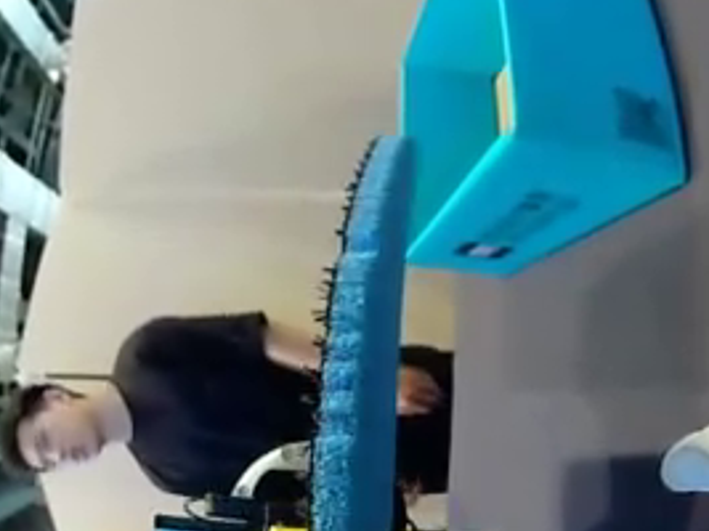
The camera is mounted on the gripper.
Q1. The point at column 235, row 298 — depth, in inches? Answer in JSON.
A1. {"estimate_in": 72.1}

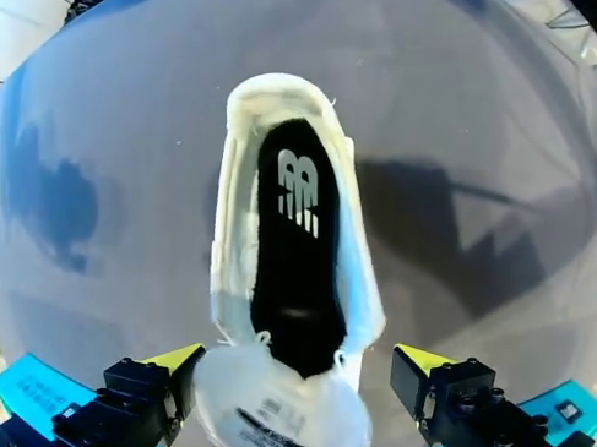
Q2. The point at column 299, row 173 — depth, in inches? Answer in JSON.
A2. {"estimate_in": 6.8}

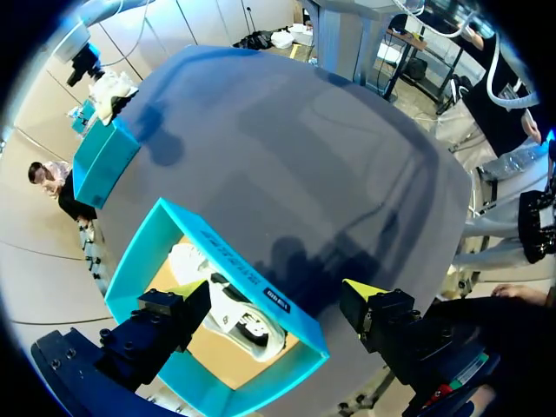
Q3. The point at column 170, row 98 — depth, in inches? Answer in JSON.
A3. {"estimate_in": 22.1}

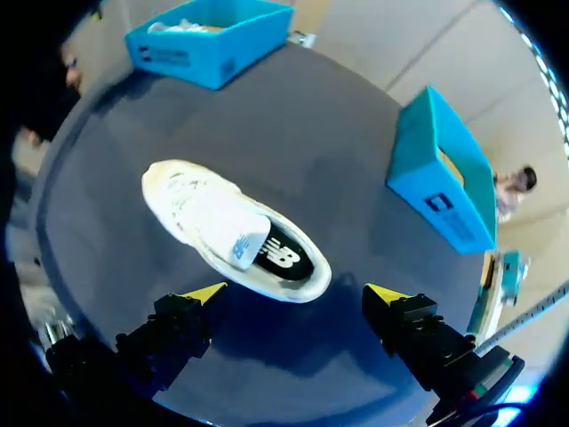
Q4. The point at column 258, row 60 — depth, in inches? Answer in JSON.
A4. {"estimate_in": 13.4}

